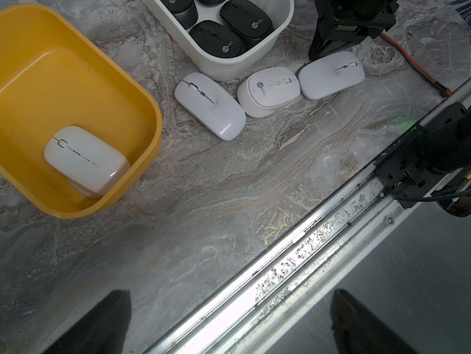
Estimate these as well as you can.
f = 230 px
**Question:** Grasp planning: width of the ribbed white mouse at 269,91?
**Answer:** About 6.0 cm.

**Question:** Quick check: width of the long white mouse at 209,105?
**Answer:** About 5.5 cm.

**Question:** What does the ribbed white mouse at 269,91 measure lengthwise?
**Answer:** About 9.7 cm.

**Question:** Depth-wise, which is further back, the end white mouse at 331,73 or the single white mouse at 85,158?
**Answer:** The end white mouse.

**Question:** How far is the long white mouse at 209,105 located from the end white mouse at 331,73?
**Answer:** About 20.2 cm.

